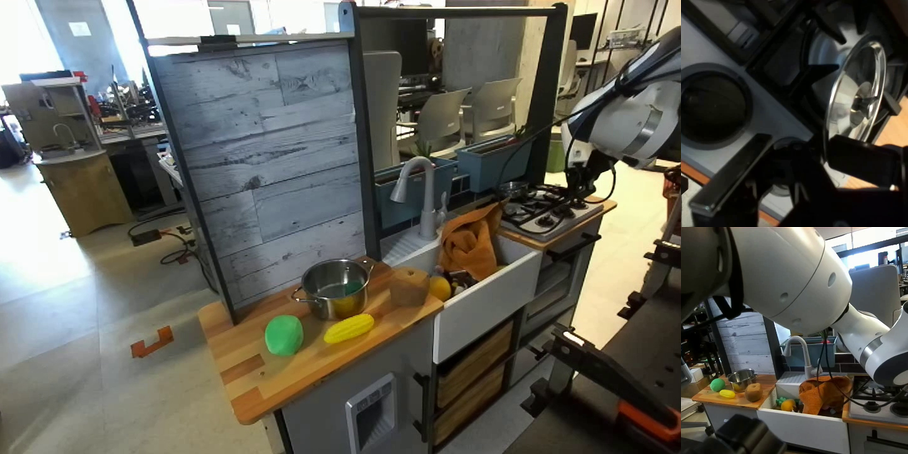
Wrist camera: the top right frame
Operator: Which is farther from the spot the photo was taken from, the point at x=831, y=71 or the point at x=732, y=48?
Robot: the point at x=831, y=71
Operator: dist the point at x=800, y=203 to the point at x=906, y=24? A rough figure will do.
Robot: 23 cm
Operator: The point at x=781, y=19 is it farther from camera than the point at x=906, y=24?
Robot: no
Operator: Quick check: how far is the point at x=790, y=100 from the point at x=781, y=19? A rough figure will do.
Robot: 6 cm
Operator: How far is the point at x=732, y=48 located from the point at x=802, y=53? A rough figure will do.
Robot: 5 cm
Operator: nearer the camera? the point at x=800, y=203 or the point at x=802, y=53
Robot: the point at x=800, y=203
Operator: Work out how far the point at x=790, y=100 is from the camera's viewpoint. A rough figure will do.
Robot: 17 cm
